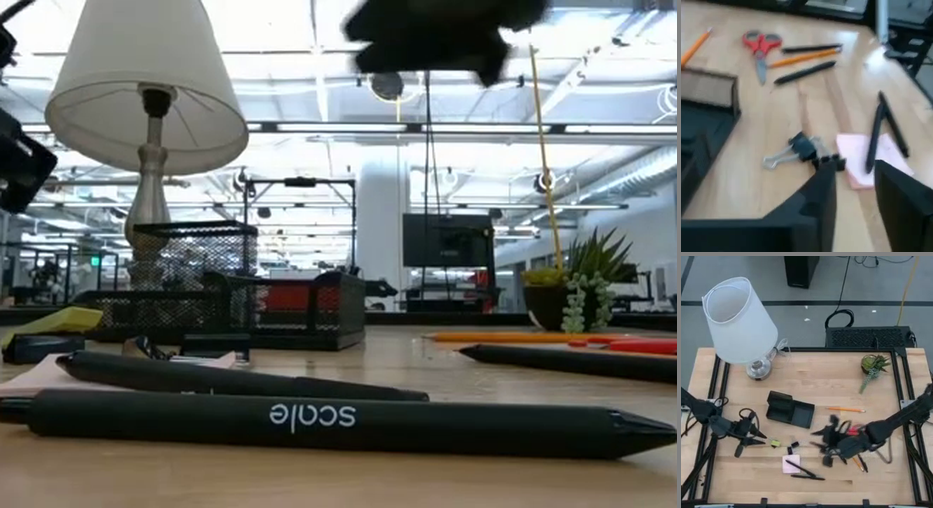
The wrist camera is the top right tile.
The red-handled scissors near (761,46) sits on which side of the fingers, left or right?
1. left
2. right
1.

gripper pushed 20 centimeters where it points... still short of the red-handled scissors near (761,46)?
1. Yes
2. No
1.

